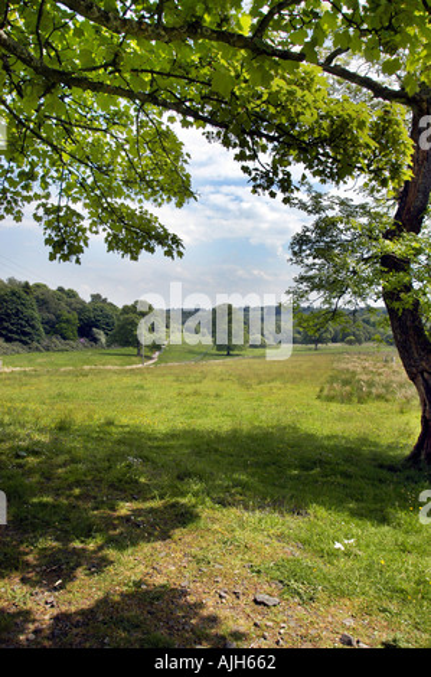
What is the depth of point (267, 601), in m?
4.219
